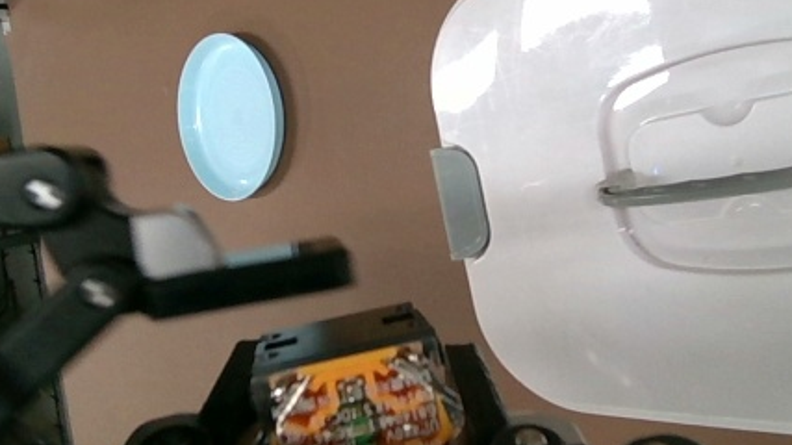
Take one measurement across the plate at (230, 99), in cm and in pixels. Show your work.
Actual span ≈ 18.3 cm
Opposite edges: (230, 36), (230, 199)
Apparent span = 199 - 36 = 163 px
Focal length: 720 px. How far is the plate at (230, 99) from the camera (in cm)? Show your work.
Distance = focal length * actual span / apparent span = 720 * 18.3 / 163 = 80.8 cm
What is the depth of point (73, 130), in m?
1.10
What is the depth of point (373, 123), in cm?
66.8
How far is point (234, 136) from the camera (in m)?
0.80
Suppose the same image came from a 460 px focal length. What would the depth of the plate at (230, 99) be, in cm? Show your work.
Distance = focal length * actual span / apparent span = 460 * 18.3 / 163 = 51.6 cm
